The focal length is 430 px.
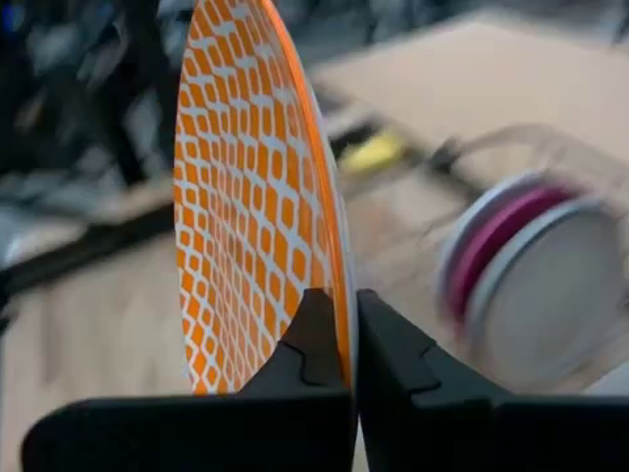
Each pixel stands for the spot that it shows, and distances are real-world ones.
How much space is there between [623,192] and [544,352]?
15.94 inches

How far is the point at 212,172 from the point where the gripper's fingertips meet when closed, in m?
0.096

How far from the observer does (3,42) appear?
0.268 metres

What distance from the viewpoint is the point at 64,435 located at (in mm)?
35

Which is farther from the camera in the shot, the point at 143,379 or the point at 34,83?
the point at 143,379

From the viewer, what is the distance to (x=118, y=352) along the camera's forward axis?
1.842 feet

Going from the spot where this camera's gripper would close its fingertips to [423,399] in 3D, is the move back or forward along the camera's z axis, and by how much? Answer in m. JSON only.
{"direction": "back", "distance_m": 0.051}

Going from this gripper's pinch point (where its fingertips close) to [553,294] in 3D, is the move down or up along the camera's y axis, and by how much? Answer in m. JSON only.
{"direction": "down", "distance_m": 0.036}

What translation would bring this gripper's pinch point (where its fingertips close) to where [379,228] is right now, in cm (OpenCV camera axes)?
(9.4, -3.1, 57.5)

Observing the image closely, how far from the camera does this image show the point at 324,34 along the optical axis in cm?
321.6

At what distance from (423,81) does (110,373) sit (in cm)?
99.2

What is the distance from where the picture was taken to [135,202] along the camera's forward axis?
79.0 cm

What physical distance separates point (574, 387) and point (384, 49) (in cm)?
119.8

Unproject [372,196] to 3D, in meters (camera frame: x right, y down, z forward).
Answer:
(0.103, -0.070, 0.751)

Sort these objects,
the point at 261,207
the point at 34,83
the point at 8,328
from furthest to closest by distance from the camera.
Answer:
1. the point at 8,328
2. the point at 34,83
3. the point at 261,207

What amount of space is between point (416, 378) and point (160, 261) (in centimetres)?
68.1

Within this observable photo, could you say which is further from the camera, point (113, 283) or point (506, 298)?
point (113, 283)

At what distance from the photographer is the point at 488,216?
400 mm

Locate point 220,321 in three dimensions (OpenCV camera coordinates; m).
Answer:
(-0.040, 0.036, 0.179)

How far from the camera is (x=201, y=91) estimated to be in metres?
0.171

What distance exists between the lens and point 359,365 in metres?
0.087

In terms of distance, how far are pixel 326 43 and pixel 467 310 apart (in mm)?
3219

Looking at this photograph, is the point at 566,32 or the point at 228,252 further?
the point at 566,32

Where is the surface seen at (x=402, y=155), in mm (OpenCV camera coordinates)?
(168, -153, 808)

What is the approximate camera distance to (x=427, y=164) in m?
0.772

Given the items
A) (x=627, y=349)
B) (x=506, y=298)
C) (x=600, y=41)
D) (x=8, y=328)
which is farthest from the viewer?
(x=600, y=41)

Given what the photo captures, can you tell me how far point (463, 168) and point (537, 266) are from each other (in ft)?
1.467
